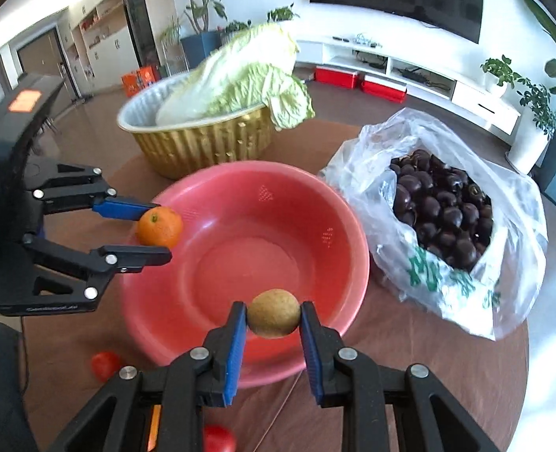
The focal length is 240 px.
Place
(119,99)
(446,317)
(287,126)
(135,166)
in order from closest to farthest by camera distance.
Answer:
1. (446,317)
2. (287,126)
3. (135,166)
4. (119,99)

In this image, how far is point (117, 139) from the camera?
1.534m

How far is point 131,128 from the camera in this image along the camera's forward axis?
0.748 ft

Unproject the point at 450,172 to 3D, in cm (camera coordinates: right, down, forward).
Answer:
(21.9, -7.3, 24.6)

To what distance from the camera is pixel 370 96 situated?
160.7 centimetres

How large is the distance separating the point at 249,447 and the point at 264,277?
0.151m

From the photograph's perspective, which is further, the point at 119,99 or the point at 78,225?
the point at 119,99

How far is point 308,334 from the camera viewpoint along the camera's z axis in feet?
0.288

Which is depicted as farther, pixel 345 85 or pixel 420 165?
pixel 345 85

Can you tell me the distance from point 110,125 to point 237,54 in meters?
2.353

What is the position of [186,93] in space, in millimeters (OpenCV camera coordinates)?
(-107, -160, 243)

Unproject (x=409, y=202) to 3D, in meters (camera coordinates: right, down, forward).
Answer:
(0.136, -0.027, 0.223)

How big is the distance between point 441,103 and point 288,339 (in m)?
2.065

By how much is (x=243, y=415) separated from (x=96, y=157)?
1982 millimetres

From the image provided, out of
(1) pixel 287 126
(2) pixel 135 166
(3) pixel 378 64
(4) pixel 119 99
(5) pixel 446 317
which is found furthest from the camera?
(4) pixel 119 99

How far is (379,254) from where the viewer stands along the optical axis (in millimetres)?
174

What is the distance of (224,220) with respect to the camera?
0.246 m

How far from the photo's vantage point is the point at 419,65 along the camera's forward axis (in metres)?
1.177

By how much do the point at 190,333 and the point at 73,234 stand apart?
0.890 ft

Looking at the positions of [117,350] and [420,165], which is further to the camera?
[420,165]

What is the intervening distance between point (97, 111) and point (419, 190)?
140.31 inches

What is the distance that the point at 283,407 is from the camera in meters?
0.145

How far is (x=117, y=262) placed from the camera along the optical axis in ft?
0.420
